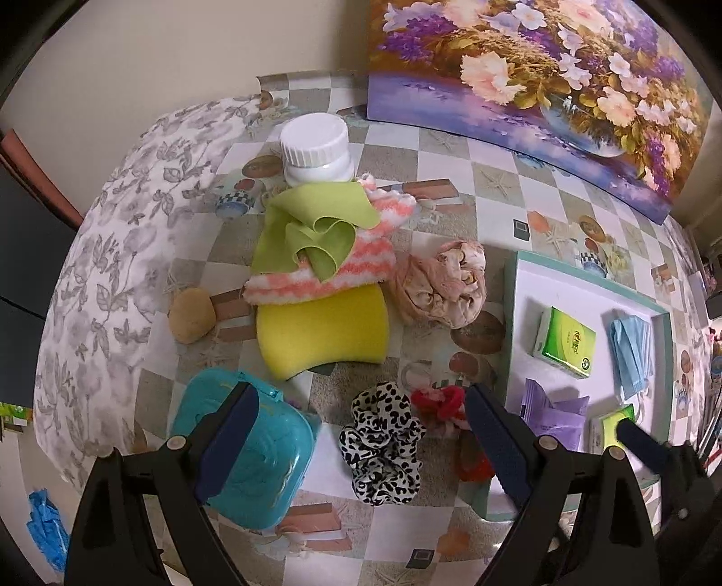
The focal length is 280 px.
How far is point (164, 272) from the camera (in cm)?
24.9
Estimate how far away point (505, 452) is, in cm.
7.4
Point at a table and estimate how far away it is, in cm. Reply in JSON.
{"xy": [451, 149], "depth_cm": 29.5}
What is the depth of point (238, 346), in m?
0.23
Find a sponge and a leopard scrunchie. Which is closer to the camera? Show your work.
Sponge: pixel (323, 331), depth ≈ 19.7 cm
Leopard scrunchie: pixel (382, 443), depth ≈ 17.5 cm
Comparison: 17.5 < 19.7
Closer: leopard scrunchie
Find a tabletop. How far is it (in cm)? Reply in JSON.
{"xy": [456, 216], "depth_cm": 26.2}
